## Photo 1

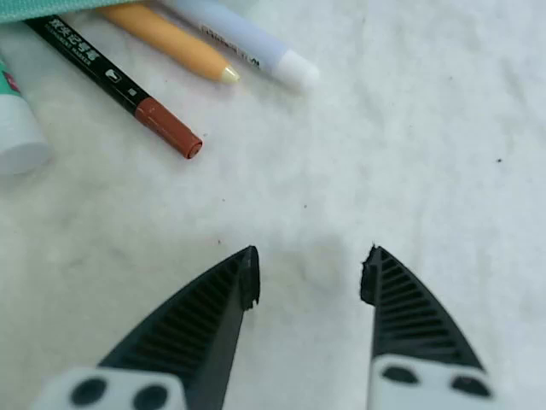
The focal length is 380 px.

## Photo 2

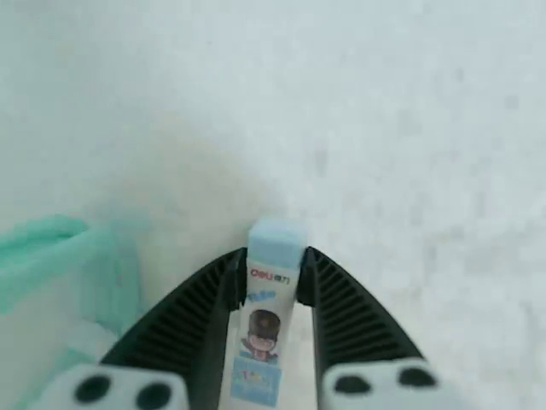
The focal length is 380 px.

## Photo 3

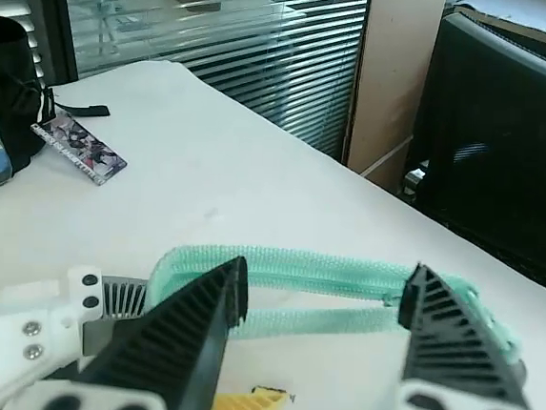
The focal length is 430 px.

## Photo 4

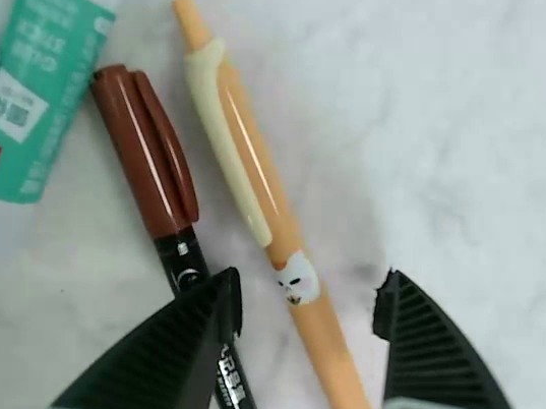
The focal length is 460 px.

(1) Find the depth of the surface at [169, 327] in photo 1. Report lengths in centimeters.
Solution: Approximately 9.6 cm
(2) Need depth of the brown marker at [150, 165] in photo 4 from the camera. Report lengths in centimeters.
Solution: Approximately 11.4 cm
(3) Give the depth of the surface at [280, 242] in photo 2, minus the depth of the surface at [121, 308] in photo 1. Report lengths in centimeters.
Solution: -2.1 cm
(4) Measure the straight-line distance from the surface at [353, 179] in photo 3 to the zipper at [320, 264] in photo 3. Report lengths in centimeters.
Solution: Approximately 40.2 cm
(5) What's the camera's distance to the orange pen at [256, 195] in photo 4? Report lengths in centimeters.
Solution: Approximately 12.2 cm
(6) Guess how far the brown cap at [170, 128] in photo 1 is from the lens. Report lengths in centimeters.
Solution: Approximately 15.4 cm
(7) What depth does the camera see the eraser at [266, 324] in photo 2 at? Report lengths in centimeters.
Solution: Approximately 13.9 cm
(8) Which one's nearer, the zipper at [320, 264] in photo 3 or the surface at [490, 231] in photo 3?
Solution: The zipper at [320, 264] in photo 3
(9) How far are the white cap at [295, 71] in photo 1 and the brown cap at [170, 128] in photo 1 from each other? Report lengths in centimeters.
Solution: Approximately 5.6 cm
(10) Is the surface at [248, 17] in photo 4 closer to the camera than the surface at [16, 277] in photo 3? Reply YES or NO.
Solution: YES
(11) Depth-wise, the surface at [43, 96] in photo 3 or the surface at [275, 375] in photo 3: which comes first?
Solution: The surface at [275, 375] in photo 3
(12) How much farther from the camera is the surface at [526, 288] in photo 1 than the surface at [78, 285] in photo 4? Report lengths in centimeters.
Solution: 2.6 cm
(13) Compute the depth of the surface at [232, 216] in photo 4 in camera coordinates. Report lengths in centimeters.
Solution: Approximately 12.9 cm
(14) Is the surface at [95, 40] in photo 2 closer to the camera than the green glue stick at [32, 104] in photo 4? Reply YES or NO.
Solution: NO
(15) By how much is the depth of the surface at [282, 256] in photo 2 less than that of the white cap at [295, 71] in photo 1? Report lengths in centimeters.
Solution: 3.0 cm
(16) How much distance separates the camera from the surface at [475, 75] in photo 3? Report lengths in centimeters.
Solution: Approximately 49.5 cm
